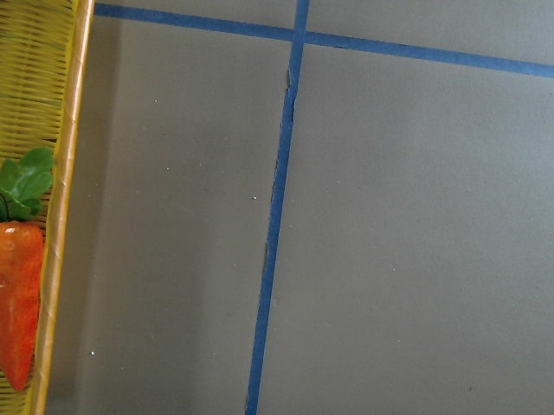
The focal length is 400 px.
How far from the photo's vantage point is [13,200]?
0.29m

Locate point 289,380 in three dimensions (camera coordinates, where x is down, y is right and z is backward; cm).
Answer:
(15.4, 1.0, -35.3)

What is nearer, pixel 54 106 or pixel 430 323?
pixel 54 106

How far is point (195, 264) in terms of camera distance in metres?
0.34

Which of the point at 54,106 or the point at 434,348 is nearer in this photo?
the point at 54,106

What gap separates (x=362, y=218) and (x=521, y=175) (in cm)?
14.5

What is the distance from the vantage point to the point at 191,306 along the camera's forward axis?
0.35 metres

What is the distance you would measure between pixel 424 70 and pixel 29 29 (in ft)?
1.07

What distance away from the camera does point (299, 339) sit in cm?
35.2

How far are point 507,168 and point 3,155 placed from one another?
42.5cm

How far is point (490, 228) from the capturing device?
35.2cm

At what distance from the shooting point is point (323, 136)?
343mm

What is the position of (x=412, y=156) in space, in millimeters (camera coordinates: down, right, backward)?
(-43, 116, -346)

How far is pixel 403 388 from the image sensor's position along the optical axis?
1.171 feet

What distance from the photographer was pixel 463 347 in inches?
14.05

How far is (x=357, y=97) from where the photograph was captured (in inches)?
13.46

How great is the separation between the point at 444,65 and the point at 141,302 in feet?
1.08

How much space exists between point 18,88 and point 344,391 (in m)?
0.37

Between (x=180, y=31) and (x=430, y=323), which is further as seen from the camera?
(x=430, y=323)

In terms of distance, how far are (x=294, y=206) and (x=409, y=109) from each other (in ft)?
0.42

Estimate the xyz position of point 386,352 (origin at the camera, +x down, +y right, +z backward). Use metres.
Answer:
(0.130, 0.096, -0.355)
